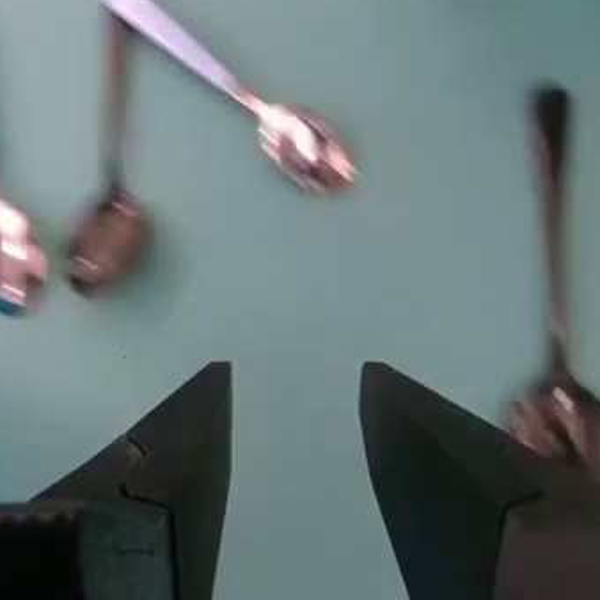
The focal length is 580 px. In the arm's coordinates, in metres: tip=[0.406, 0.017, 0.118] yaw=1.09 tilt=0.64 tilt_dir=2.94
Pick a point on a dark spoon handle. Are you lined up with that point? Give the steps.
Dark spoon handle: at (549, 100)
Going straight down, the gripper lands at: (335, 414)
Offset right in the image ≈ 0.091 m
Offset up in the image ≈ 0.120 m
Image right, in the arm's axes = (cos(yaw), sin(yaw)) = (cos(1.09), sin(1.09)) = (0.462, 0.887)
Image up, in the arm's axes = (-sin(yaw), cos(yaw)) = (-0.887, 0.462)
Move = offset right × image right + offset up × image up = 0.091 × (0.462, 0.887) + 0.120 × (-0.887, 0.462) = (-0.064, 0.136) m
Target = tip + move = (0.406, 0.017) + (-0.064, 0.136) = (0.342, 0.153) m
Distance to move = √((-0.064)² + 0.136²) = 0.150 m
Lined up (within 0.02 m)? 0.150 ≥ 0.02, so no
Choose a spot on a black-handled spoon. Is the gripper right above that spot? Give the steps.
Black-handled spoon: at (561, 421)
Going straight down, the gripper lands at: (335, 414)
Offset right in the image ≈ 0.080 m
Offset up in the image ≈ -0.004 m
Image right, in the arm's axes = (cos(yaw), sin(yaw)) = (cos(1.09), sin(1.09)) = (0.462, 0.887)
Image up, in the arm's axes = (-sin(yaw), cos(yaw)) = (-0.887, 0.462)
Move = offset right × image right + offset up × image up = 0.080 × (0.462, 0.887) + (-0.004) × (-0.887, 0.462) = (0.041, 0.069) m
Target = tip + move = (0.406, 0.017) + (0.041, 0.069) = (0.447, 0.086) m
Distance to move = √(0.041² + 0.069²) = 0.080 m
Lined up (within 0.02 m)? 0.080 ≥ 0.02, so no
